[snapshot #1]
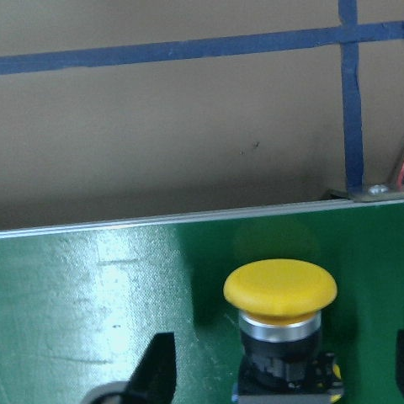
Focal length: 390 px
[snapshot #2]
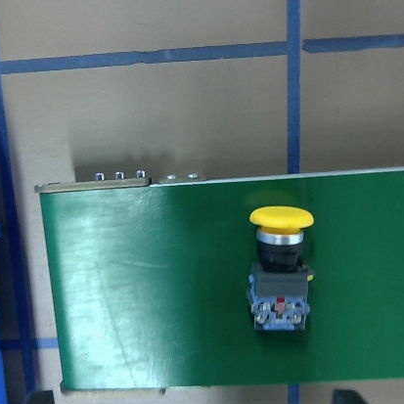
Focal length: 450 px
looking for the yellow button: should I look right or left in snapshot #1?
right
